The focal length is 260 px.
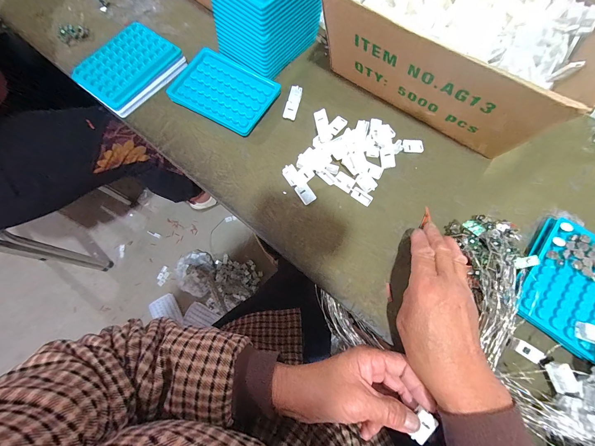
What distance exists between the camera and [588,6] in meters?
0.29

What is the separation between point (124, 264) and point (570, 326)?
1.21m

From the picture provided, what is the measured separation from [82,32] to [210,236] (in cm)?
73.0

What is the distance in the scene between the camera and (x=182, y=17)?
44.1cm

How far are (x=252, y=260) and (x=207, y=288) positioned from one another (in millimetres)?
190

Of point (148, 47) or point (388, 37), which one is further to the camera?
point (148, 47)

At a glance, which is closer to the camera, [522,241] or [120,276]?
[522,241]

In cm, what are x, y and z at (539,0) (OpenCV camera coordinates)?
(28.5, -26.1, 31.0)

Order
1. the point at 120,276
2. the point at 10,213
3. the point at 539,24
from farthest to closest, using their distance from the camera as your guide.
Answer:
1. the point at 120,276
2. the point at 10,213
3. the point at 539,24

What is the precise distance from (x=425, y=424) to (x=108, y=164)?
720mm

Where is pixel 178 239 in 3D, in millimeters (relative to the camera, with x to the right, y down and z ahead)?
(-475, 67, 1052)

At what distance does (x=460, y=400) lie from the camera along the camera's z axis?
21.0cm

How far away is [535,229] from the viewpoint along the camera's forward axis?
1.085 ft

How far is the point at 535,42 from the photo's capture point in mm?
310

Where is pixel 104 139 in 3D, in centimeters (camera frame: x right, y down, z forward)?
(-41.3, -17.9, 56.6)

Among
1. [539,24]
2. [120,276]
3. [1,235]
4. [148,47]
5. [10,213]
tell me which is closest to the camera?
[539,24]

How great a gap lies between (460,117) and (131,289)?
1132 millimetres

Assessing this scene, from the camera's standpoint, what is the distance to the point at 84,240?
3.386ft

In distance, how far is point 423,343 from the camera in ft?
0.77

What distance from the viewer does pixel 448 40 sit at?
324mm

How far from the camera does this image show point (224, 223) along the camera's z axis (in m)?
1.06

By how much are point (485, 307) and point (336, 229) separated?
0.583 feet

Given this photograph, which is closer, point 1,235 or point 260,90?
point 260,90
